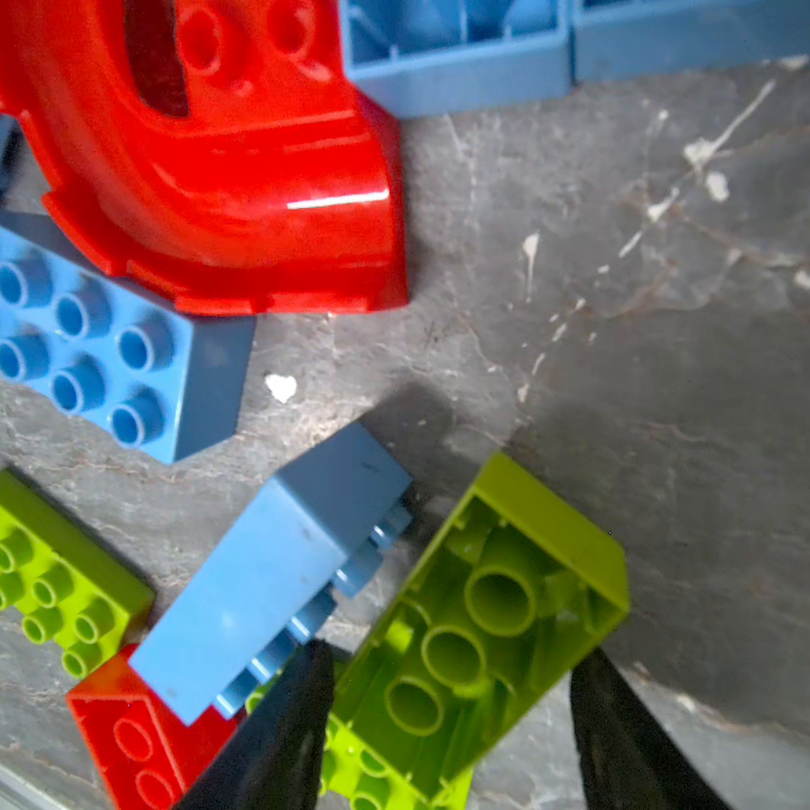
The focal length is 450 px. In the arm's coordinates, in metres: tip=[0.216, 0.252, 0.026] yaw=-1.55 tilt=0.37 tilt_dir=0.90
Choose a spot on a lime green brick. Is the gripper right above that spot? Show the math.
Lime green brick: pixel (48, 575)
Going straight down, the gripper lands at: (450, 664)
Gap right in the image ≈ -0.122 m
Gap up in the image ≈ -0.003 m
Image right, in the arm's axes = (cos(yaw), sin(yaw)) = (cos(-1.55), sin(-1.55)) = (0.021, -1.000)
Image up, in the arm's axes = (-sin(yaw), cos(yaw)) = (1.000, 0.021)
Move = gap right × image right + gap up × image up = -0.122 × (0.021, -1.000) + (-0.003) × (1.000, 0.021) = (-0.006, 0.122) m
Target = tip + move = (0.216, 0.252) + (-0.006, 0.122) = (0.210, 0.374) m
Distance to move = √((-0.006)² + 0.122²) = 0.122 m
Lined up (within 0.02 m)? 0.122 ≥ 0.02, so no
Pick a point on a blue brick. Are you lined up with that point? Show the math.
Blue brick: pixel (138, 366)
Going straight down, the gripper lands at: (450, 664)
Gap right in the image ≈ -0.062 m
Gap up in the image ≈ 0.057 m
Image right, in the arm's axes = (cos(yaw), sin(yaw)) = (cos(-1.55), sin(-1.55)) = (0.021, -1.000)
Image up, in the arm's axes = (-sin(yaw), cos(yaw)) = (1.000, 0.021)
Move = gap right × image right + gap up × image up = -0.062 × (0.021, -1.000) + 0.057 × (1.000, 0.021) = (0.056, 0.063) m
Target = tip + move = (0.216, 0.252) + (0.056, 0.063) = (0.272, 0.315) m
Distance to move = √(0.056² + 0.063²) = 0.084 m
Lined up (within 0.02 m)? 0.084 ≥ 0.02, so no
